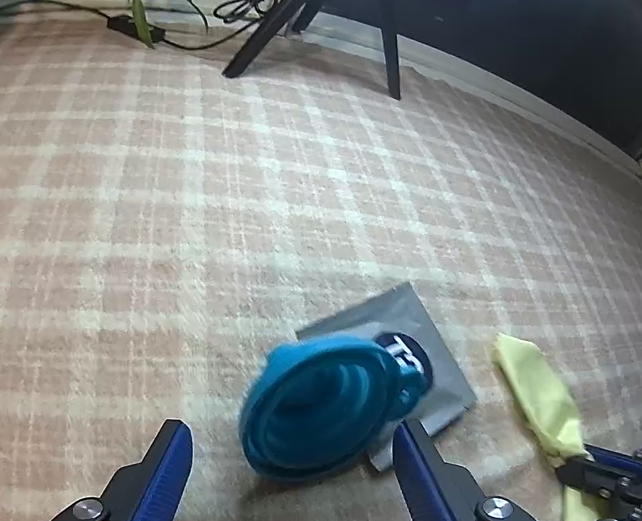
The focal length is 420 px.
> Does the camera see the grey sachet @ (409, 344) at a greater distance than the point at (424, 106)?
No
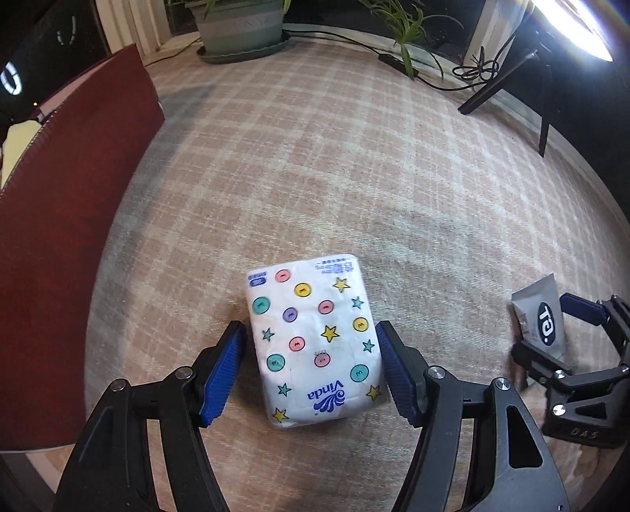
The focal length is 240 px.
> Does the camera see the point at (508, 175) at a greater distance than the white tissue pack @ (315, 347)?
Yes
